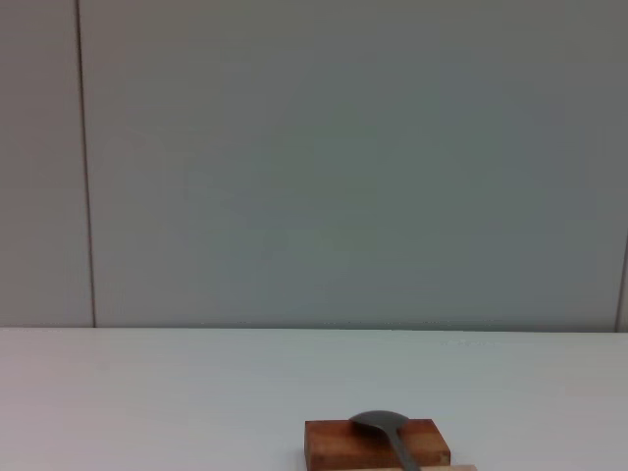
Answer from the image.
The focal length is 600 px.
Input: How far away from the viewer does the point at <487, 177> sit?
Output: About 44.2 centimetres from the camera.
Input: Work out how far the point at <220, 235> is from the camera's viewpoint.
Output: Its depth is about 44.8 centimetres.
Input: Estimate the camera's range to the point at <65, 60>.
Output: About 41.1 centimetres from the camera.
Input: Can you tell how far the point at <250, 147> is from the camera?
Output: Approximately 43.2 centimetres.
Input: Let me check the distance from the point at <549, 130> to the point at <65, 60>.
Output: They're about 34.3 centimetres apart.
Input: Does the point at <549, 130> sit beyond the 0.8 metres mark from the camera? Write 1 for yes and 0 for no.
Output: 0
